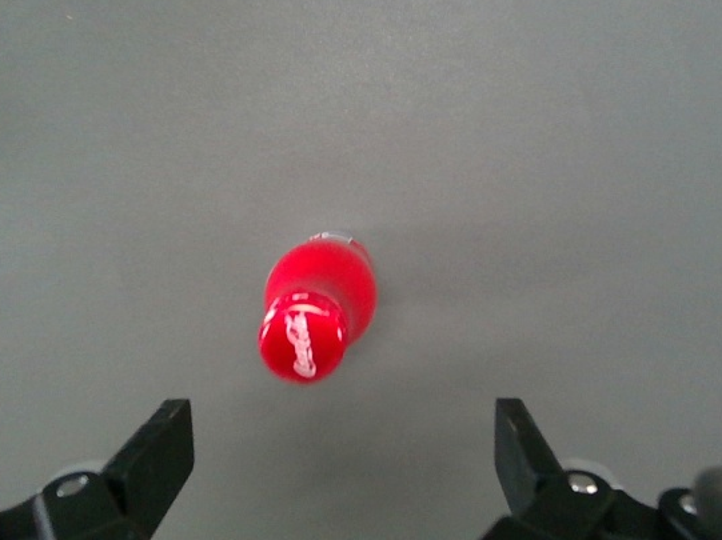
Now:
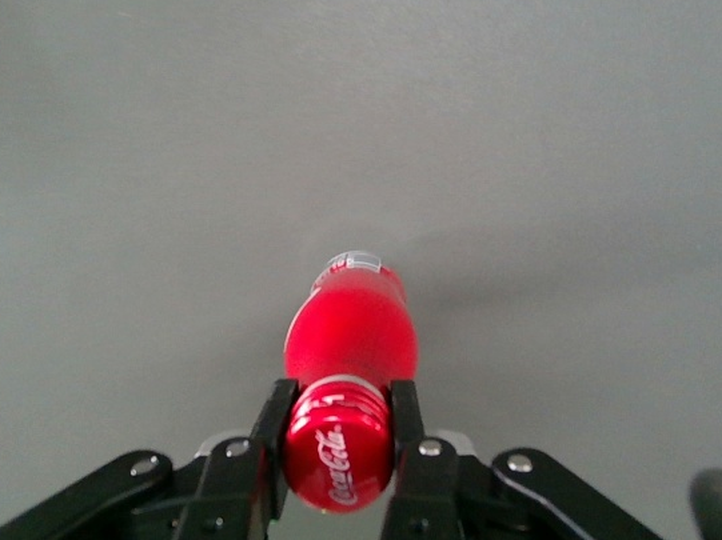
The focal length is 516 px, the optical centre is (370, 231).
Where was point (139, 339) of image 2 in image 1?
[76, 344]
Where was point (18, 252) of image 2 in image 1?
out of view
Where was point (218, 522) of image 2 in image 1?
on the gripper
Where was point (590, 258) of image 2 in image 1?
[532, 253]
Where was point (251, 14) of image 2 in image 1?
[198, 18]
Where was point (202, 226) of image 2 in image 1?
[145, 225]
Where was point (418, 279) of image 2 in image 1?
hidden
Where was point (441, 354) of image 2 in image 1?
[388, 353]
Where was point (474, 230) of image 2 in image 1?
[418, 226]
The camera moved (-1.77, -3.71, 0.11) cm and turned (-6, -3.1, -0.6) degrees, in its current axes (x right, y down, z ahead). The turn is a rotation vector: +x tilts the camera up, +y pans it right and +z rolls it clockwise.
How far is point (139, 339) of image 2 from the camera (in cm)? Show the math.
Match in image 1: (76, 344)
Lens distortion: small
With the camera's turn undone = (76, 344) rotated by (6, 3.1, 0.6) degrees = (116, 283)
Parallax in y = 283 - 339 = -56 px
Pixels from centre = 283 - 231 = 52 px
Depth = (focal length × move down - pixels from centre × move ahead) / parallax = (516 × (-3.71) - 52 × 0.11) / (-56) = (-1914.36 - 5.72) / (-56) = -1920.08 / (-56) = 34.3 cm
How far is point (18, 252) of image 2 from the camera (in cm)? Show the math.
Match in image 1: out of view, so can't triangulate
Depth ≈ 34.0 cm
